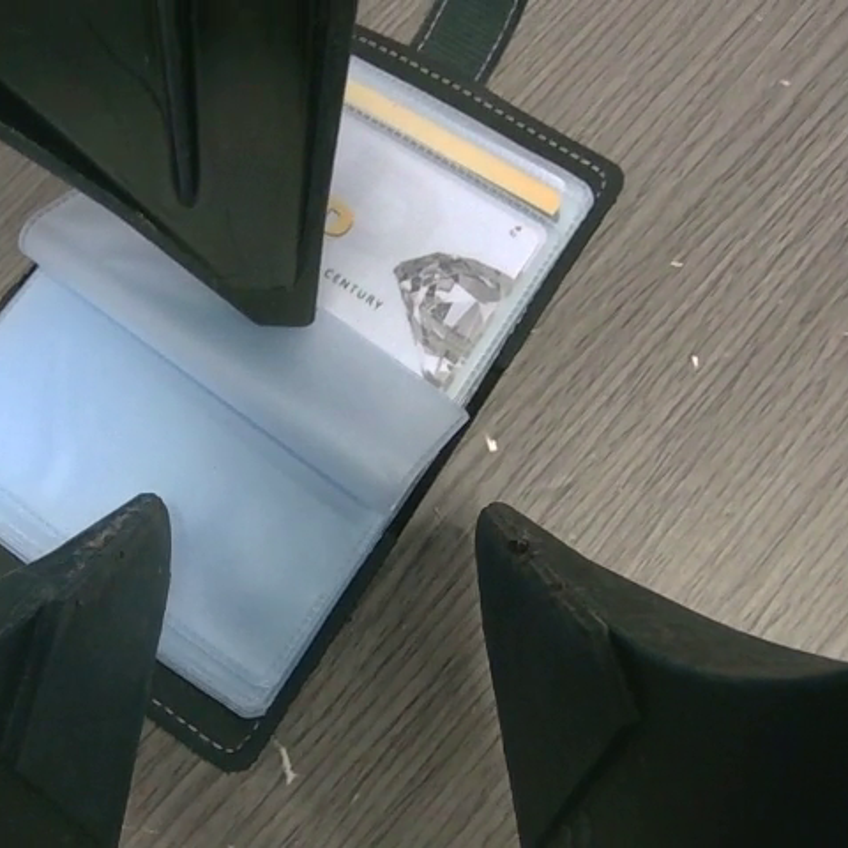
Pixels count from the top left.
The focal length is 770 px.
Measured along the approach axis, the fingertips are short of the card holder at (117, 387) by 3 cm.
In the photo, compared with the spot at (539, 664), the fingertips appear higher.
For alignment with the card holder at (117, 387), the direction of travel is left.
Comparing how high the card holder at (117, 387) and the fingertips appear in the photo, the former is higher.
